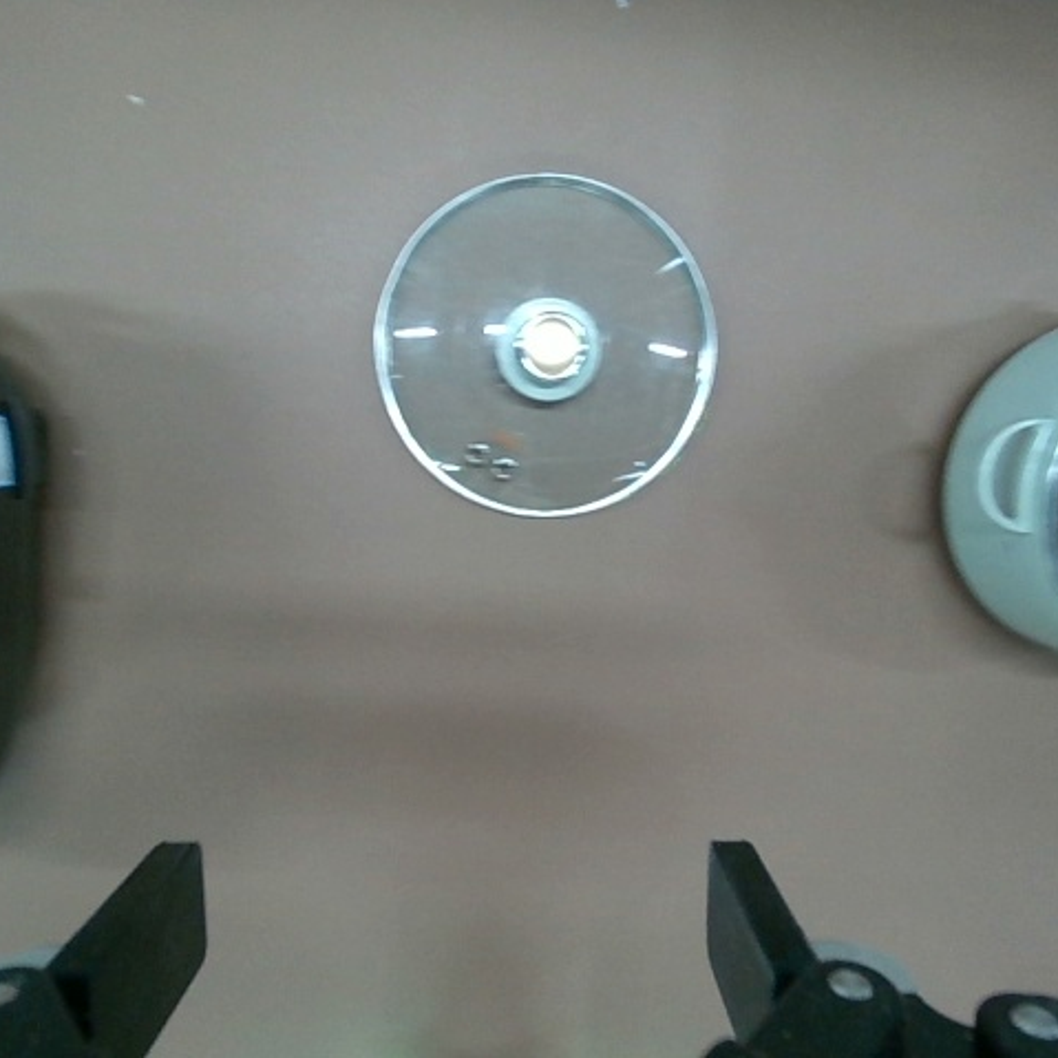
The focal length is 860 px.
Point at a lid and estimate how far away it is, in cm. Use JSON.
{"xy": [546, 330], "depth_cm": 58.7}
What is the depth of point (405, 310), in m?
0.608
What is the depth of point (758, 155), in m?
0.605
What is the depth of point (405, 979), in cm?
68.1
